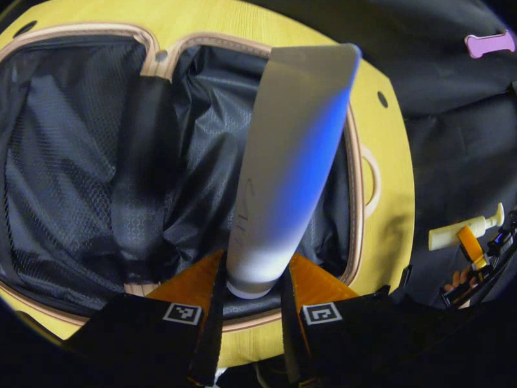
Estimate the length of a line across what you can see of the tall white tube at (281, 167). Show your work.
Actual size ≈ 3.1 cm
Edges: (244, 158), (327, 179)
Size in pixels = √((327 - 244)² + (179 - 158)²) = 86 px
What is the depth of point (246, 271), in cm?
9.2
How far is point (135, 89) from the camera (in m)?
0.131
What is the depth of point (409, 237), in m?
0.445
